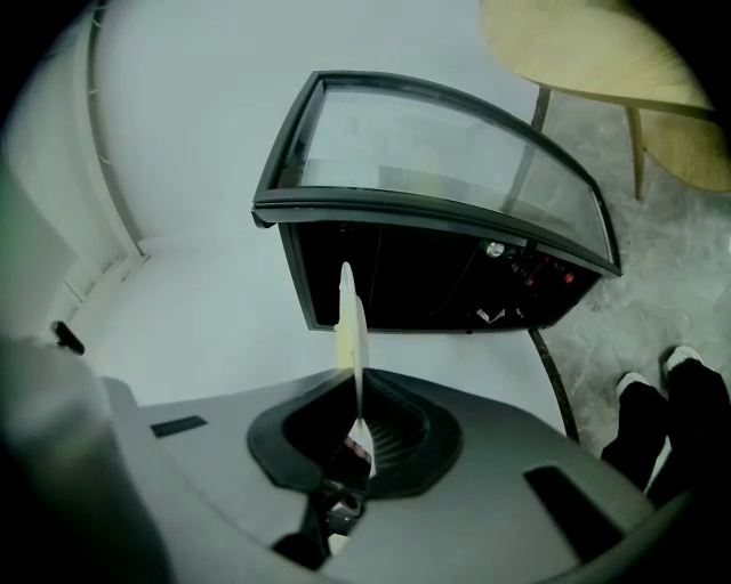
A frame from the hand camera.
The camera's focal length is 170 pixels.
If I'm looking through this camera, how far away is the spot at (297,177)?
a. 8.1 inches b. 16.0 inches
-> a. 8.1 inches
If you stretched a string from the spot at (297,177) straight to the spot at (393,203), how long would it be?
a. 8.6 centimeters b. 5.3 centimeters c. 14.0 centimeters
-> c. 14.0 centimeters
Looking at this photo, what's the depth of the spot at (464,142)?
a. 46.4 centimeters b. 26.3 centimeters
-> b. 26.3 centimeters
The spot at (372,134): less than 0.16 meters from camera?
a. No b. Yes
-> a. No
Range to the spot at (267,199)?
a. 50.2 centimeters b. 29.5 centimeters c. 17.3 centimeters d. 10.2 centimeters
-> c. 17.3 centimeters
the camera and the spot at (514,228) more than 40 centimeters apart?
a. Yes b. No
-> b. No
